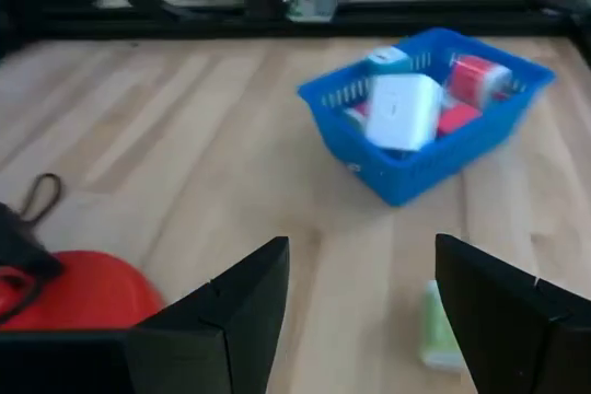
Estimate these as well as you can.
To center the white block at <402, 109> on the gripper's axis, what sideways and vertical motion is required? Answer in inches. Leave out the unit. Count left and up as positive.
-1.1, 1.1

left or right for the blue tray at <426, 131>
right

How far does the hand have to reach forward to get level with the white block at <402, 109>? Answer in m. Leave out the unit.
0.121

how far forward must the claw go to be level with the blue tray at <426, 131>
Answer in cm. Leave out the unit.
12.1

